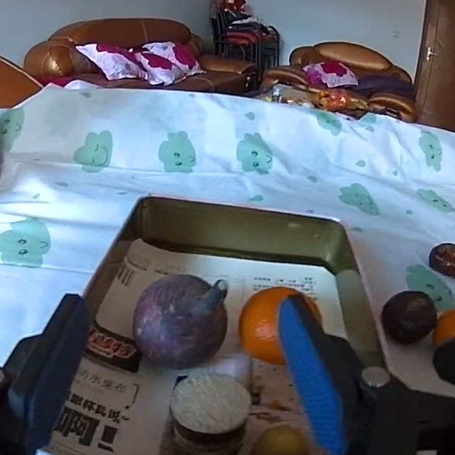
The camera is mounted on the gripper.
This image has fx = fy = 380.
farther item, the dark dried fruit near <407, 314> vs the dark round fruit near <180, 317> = dark dried fruit
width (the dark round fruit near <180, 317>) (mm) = 46
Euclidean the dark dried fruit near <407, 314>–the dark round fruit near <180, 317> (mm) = 150
